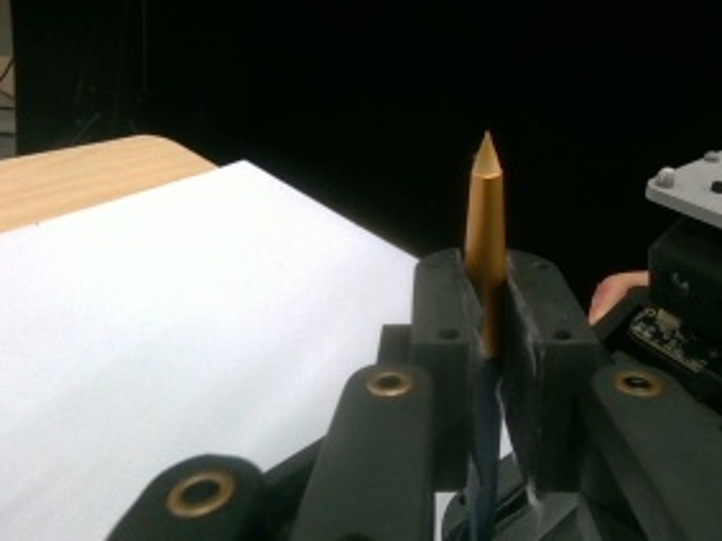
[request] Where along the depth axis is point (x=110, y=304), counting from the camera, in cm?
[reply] Around 33.2 cm
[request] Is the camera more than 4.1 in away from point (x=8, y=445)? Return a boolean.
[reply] True
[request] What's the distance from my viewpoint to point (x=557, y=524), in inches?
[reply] Around 5.3 in
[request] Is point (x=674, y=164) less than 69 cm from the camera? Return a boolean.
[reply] False
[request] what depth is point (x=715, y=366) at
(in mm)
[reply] Around 158 mm
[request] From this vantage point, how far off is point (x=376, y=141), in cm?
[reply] Around 121.0 cm
